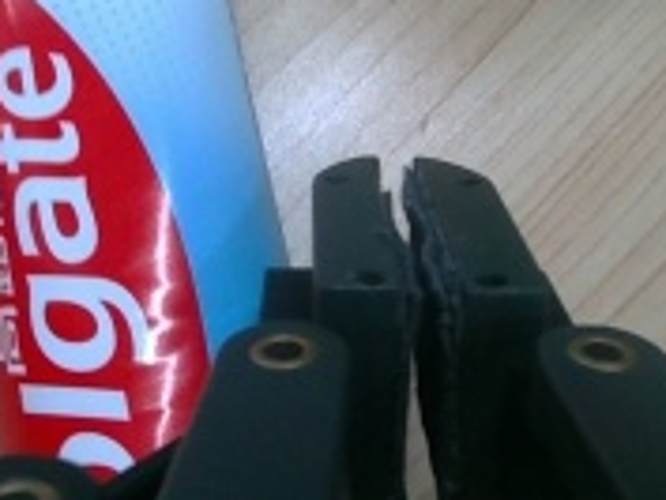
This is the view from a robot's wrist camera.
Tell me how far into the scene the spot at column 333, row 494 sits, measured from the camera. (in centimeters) It's about 6.0 cm away.
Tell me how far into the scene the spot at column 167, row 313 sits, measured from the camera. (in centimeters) It's about 9.8 cm away.
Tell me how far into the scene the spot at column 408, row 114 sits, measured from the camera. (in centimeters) It's about 13.9 cm away.
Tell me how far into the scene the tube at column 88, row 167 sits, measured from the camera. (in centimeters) It's about 10.2 cm away.
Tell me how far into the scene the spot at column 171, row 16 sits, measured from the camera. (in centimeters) It's about 11.0 cm away.
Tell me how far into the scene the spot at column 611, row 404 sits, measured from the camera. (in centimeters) It's about 6.8 cm away.
